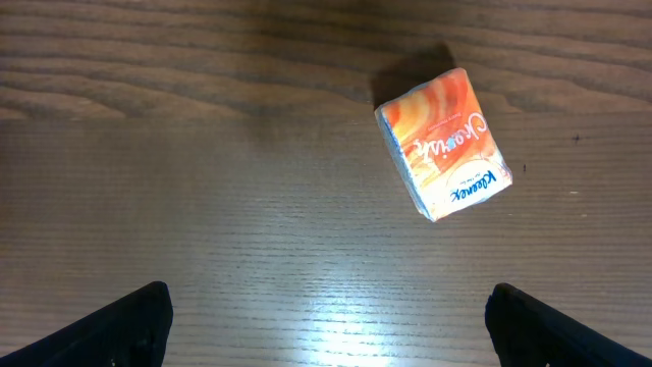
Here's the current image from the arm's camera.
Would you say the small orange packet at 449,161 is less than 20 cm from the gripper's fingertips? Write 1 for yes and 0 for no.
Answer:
1
